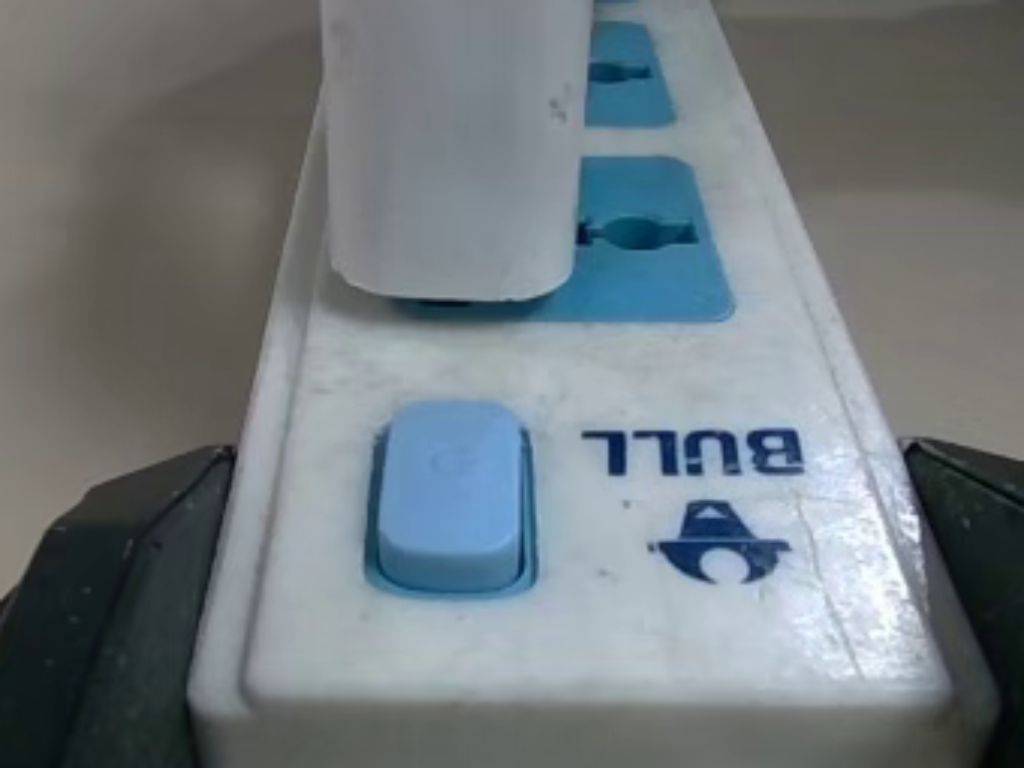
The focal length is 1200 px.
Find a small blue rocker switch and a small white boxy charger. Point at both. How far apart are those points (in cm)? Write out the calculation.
Small blue rocker switch: at (453, 498), depth ≈ 9.0 cm
Small white boxy charger: at (453, 7), depth ≈ 8.9 cm
Offset across the image ≈ 3.7 cm
Depth offset = 9.0 - 8.9 = 0.1 cm
Distance = √(offset across the image² + depth offset²) = √(3.7² + 0.1²) = 3.7 cm
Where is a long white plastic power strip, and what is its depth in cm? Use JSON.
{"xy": [591, 546], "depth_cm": 9.1}
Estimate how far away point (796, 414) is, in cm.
10.3
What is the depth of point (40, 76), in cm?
22.1
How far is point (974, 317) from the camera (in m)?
0.167
